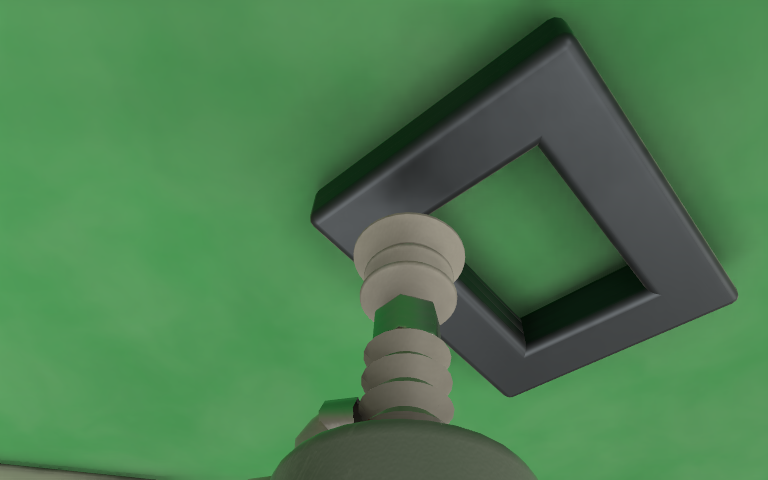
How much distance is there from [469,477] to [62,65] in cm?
14.0

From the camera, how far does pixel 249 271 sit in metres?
0.183

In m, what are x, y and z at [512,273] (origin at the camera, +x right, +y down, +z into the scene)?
(0.041, 0.011, 0.178)

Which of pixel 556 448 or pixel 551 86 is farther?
pixel 556 448

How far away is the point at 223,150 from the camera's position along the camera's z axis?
15.5 centimetres

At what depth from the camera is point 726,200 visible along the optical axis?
0.158 m

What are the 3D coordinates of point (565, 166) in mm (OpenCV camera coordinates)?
(44, -18, 135)

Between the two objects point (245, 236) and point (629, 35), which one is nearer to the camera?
point (629, 35)

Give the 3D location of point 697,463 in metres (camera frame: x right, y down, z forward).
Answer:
(0.136, 0.097, 0.240)

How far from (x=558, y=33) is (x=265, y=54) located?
6.9 cm

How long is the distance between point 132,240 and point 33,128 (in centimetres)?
4.2

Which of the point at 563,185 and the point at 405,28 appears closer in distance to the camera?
the point at 405,28

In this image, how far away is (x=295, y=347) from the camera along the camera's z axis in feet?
0.675

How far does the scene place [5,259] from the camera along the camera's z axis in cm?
18.5

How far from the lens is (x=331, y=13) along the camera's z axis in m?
0.131

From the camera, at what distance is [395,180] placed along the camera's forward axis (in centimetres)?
14.0

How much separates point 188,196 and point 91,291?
5.9 cm

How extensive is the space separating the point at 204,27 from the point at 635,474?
24.8 centimetres

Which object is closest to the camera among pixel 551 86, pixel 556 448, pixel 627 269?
pixel 551 86

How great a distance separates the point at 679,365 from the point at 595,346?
0.051 metres

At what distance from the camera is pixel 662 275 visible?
0.509ft

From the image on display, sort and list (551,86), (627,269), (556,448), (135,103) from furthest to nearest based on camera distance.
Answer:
(556,448) > (627,269) > (135,103) > (551,86)

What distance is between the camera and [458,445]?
0.222ft
